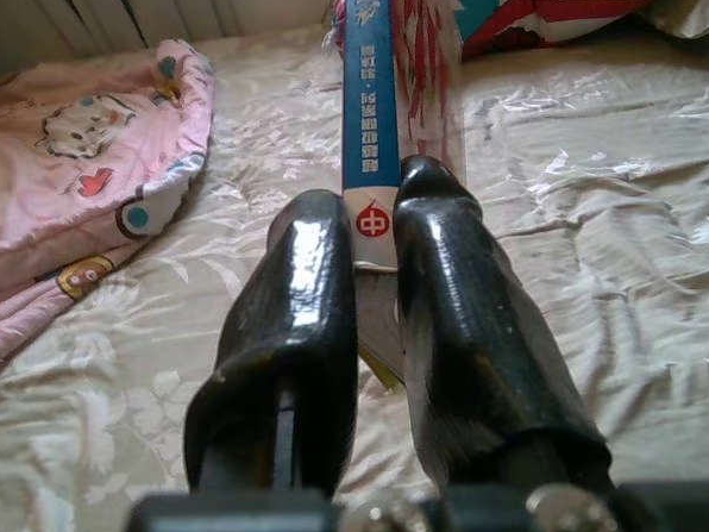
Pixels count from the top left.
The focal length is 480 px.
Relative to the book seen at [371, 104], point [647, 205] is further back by 52.7 centimeters.
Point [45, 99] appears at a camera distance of 99.4 centimeters.
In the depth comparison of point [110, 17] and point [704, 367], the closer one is point [704, 367].
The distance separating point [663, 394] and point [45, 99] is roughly 118.8 centimeters.
